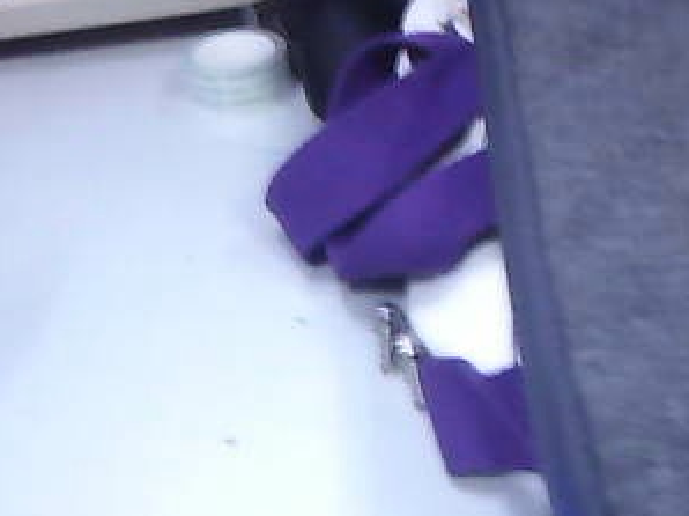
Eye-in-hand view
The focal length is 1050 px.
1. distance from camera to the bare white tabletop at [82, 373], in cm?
approximately 33.0cm
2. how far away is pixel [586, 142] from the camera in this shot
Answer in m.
approximately 0.277m
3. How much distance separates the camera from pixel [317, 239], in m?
approximately 0.353m
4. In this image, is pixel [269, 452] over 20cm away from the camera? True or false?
true
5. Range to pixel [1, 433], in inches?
approximately 12.3in
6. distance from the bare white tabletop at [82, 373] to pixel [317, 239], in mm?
approximately 87mm
